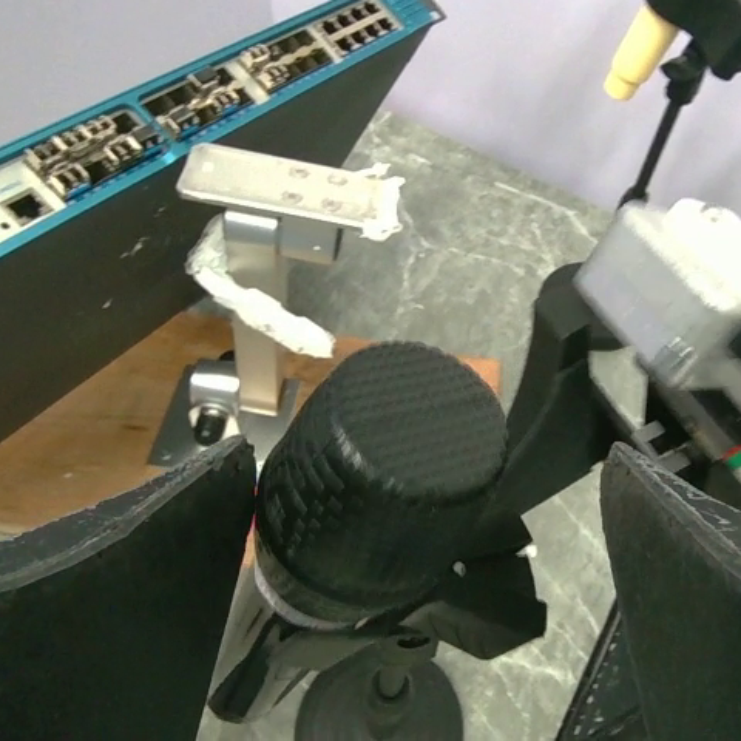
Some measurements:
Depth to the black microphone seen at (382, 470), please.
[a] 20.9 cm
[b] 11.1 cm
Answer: b
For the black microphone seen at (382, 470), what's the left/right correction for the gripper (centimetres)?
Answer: 0.6 cm left
